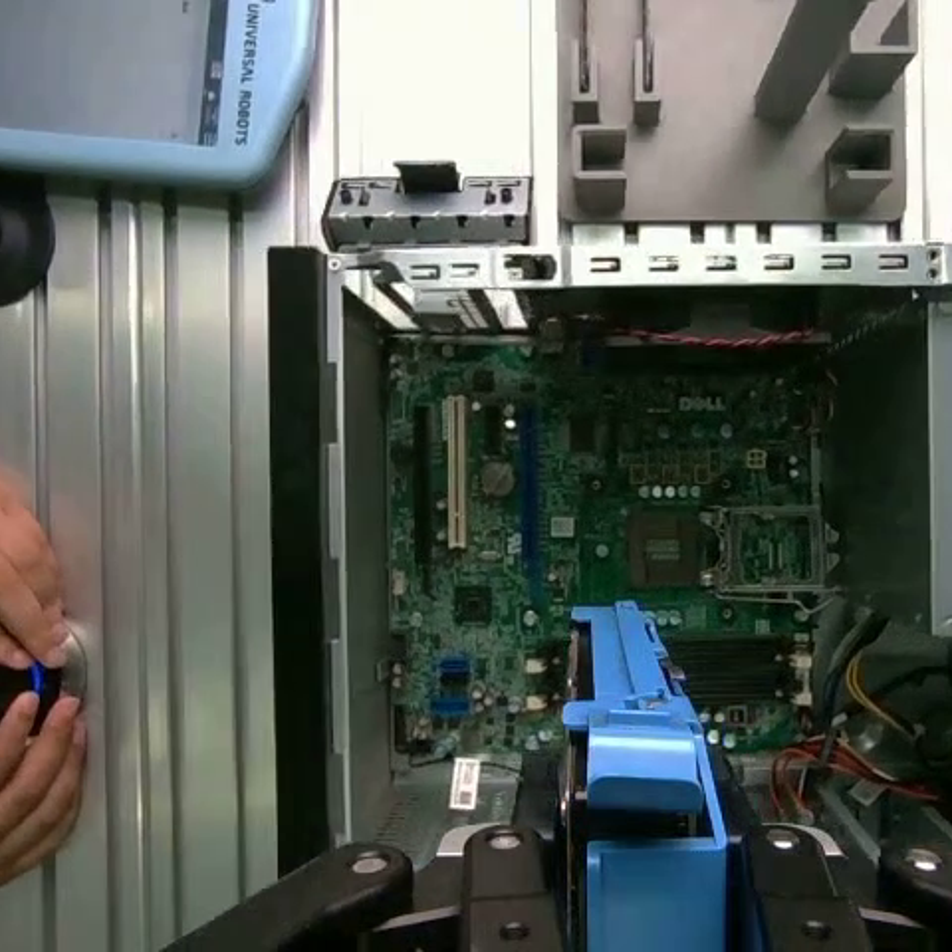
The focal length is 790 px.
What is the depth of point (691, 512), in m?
0.45
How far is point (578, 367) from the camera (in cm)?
45.5
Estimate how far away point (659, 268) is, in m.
0.30
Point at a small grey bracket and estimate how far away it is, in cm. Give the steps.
Pixel: (429, 207)
Endpoints: (325, 209), (529, 200)
Span in the image = √((529 − 325)² + (209 − 200)²) = 204 px
Actual span ≈ 8.8 cm
Depth = focal length × actual span ÷ span in the image = 790 × 8.8 ÷ 204 = 34.1 cm
